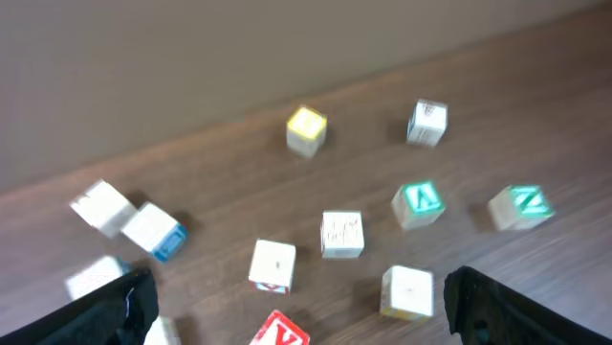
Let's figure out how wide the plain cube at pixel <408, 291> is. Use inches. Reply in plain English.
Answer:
The true width of the plain cube at pixel <408, 291> is 1.5 inches.
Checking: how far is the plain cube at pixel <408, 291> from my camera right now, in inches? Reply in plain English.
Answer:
From the lens, the plain cube at pixel <408, 291> is about 8.6 inches away.
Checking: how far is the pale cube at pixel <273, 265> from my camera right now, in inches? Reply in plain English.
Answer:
The pale cube at pixel <273, 265> has a depth from the camera of 8.9 inches.
